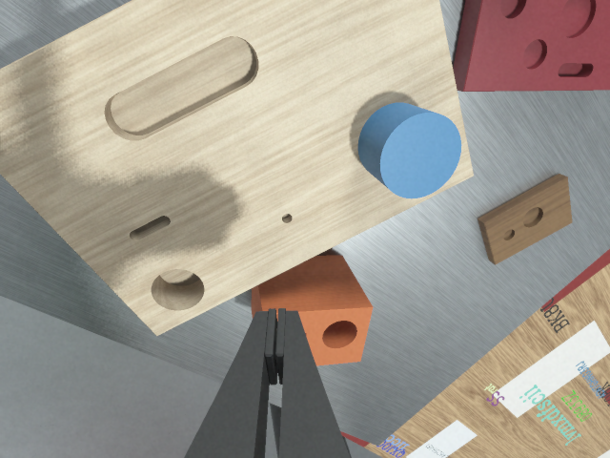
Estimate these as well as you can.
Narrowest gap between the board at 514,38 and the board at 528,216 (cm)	6
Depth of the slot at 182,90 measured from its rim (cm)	1
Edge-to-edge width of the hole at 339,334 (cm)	2
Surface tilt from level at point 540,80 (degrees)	0
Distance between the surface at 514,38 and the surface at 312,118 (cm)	14
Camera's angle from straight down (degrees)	30
